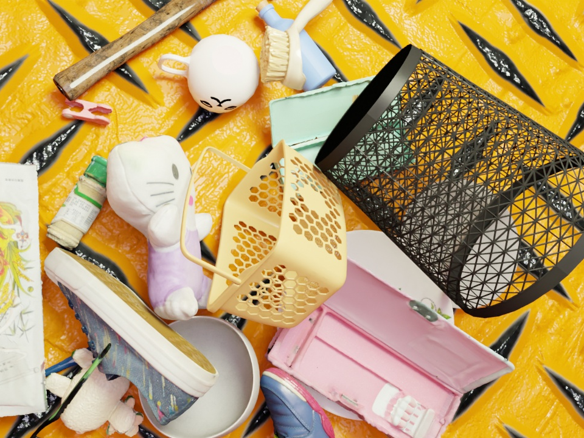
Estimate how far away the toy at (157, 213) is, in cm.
62.5
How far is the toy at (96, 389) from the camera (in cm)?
60.9
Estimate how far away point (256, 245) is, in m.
0.534
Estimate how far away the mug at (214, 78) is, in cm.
67.7
